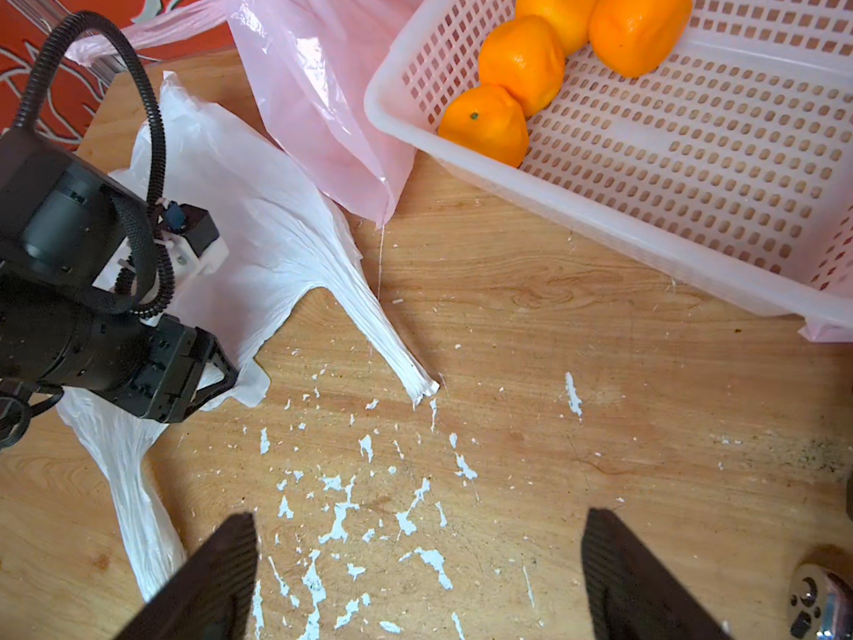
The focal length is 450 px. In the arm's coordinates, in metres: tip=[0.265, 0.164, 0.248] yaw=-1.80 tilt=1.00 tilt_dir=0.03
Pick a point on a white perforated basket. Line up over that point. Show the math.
White perforated basket: at (808, 167)
Where the gripper would land: (554, 536)
Error right in the image ~ 0.203 m
Error up in the image ~ 0.220 m
Image right, in the arm's axes = (cos(yaw), sin(yaw)) = (cos(-1.80), sin(-1.80)) = (-0.227, -0.974)
Image up, in the arm's axes = (-sin(yaw), cos(yaw)) = (0.974, -0.227)
Move = error right * image right + error up * image up = 0.203 * (-0.227, -0.974) + 0.220 * (0.974, -0.227) = (0.168, -0.248) m
Target = tip + move = (0.265, 0.164) + (0.168, -0.248) = (0.433, -0.084) m
Length of the move = sqrt(0.168**2 + (-0.248)**2) = 0.300 m
Lined up already (within 0.02 m)? 0.300 >= 0.02, so no
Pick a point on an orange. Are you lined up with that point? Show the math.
Orange: at (643, 6)
Where the gripper would land: (554, 536)
Error right in the image ~ 0.114 m
Error up in the image ~ 0.333 m
Image right, in the arm's axes = (cos(yaw), sin(yaw)) = (cos(-1.80), sin(-1.80)) = (-0.227, -0.974)
Image up, in the arm's axes = (-sin(yaw), cos(yaw)) = (0.974, -0.227)
Move = error right * image right + error up * image up = 0.114 * (-0.227, -0.974) + 0.333 * (0.974, -0.227) = (0.298, -0.187) m
Target = tip + move = (0.265, 0.164) + (0.298, -0.187) = (0.563, -0.023) m
Length of the move = sqrt(0.298**2 + (-0.187)**2) = 0.352 m
Lined up (within 0.02 m)? 0.352 >= 0.02, so no
